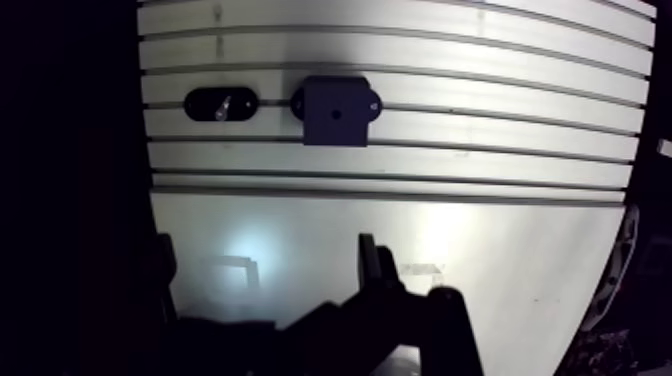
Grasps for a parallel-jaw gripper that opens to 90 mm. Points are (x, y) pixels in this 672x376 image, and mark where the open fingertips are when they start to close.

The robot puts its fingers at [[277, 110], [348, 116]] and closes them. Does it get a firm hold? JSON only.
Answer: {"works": false, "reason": "finger_hits_object"}

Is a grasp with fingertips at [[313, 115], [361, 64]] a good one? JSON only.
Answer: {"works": false, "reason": "finger_hits_object"}

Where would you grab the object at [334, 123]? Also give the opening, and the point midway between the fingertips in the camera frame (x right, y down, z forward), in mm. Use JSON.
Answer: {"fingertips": [[300, 110], [374, 111]], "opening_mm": 90, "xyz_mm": [6, -107, 457]}

